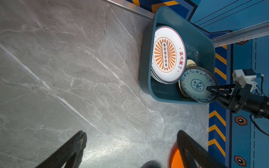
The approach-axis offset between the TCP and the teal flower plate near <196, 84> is 281mm.
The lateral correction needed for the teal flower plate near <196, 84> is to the right.
